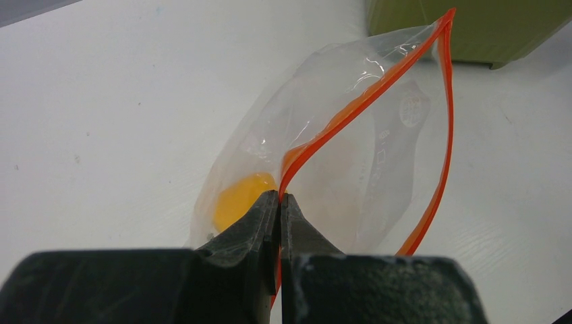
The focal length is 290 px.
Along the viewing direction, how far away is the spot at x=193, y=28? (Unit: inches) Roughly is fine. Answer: 18
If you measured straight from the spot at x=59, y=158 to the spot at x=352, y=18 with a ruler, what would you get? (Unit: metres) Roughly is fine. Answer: 0.47
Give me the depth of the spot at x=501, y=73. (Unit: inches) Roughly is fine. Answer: 17
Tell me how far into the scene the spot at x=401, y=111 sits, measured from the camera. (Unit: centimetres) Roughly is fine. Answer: 39
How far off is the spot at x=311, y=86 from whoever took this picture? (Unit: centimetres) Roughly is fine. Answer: 41
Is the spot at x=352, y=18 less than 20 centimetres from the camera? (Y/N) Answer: N
